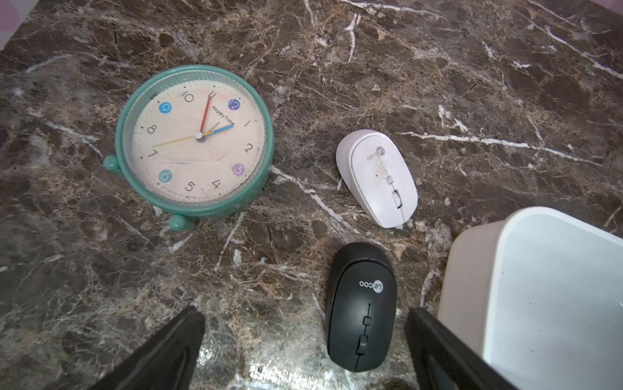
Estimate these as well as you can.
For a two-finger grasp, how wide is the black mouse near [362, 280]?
0.058 metres.
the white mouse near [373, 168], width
0.058 metres.
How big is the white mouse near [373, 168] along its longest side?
0.097 metres.
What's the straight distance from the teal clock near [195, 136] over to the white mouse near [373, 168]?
0.158 metres.
